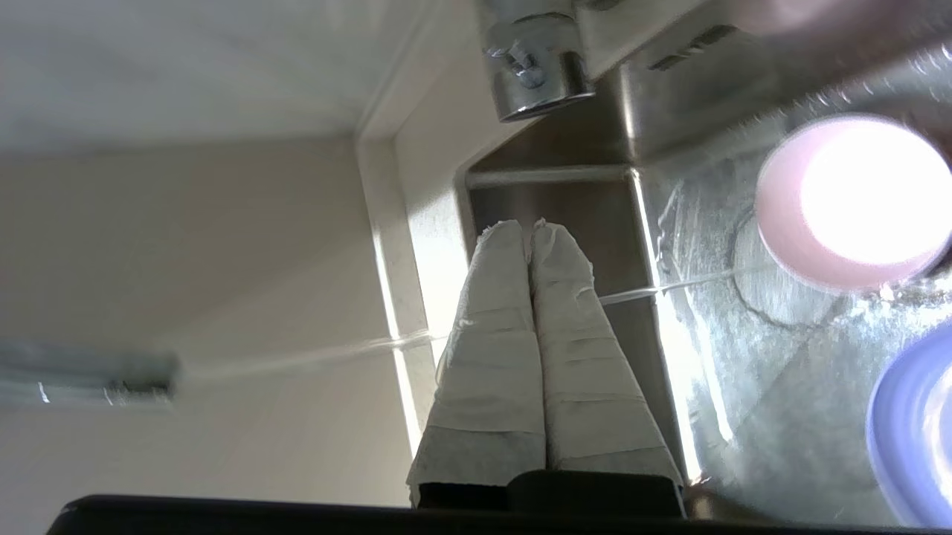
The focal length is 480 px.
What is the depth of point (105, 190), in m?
0.530
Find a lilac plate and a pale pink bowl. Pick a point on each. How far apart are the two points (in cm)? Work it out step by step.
Lilac plate: at (918, 423), depth ~ 33.2 cm
Pale pink bowl: at (848, 200), depth ~ 35.2 cm
Difference across the image ~ 16.3 cm
Depth difference = 35.2 - 33.2 = 2.0 cm
Straight-line distance = sqrt(difference across the image**2 + depth difference**2) = sqrt(16.3**2 + 2.0**2) = 16.4 cm
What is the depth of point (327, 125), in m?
0.594
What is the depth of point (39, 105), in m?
0.417
